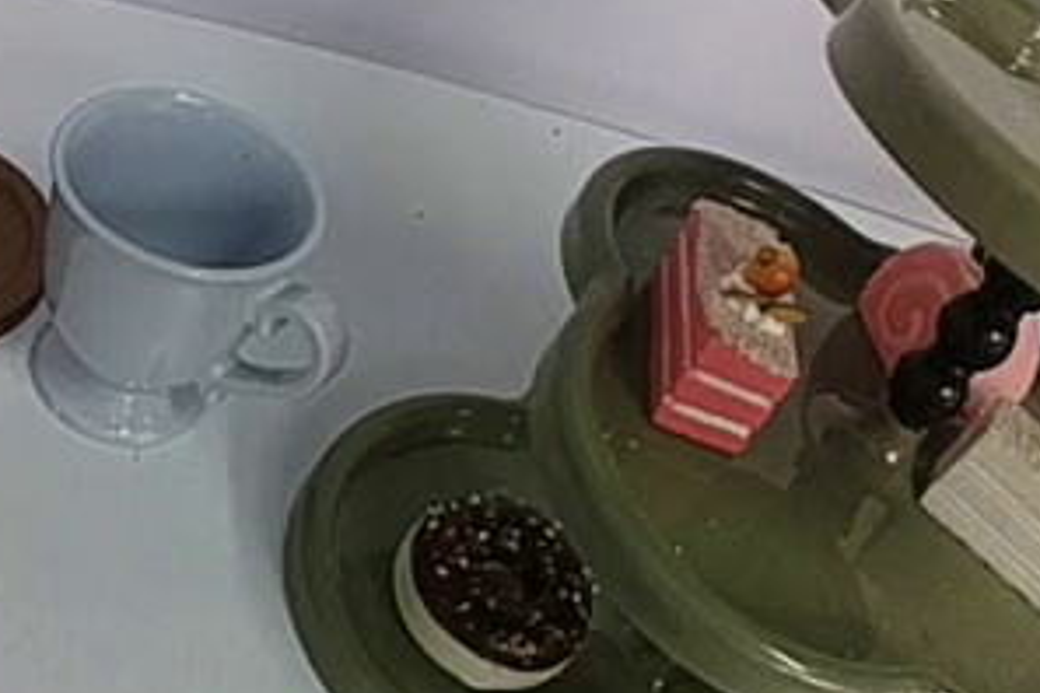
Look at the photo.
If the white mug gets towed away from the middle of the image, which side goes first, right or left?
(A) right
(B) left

B

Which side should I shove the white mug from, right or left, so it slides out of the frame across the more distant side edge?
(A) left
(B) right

A

